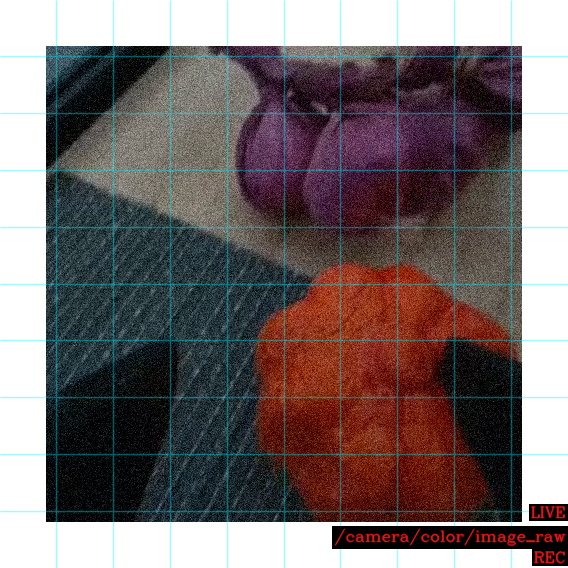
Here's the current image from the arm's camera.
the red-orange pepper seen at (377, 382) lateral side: right
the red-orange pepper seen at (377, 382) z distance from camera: 10 cm
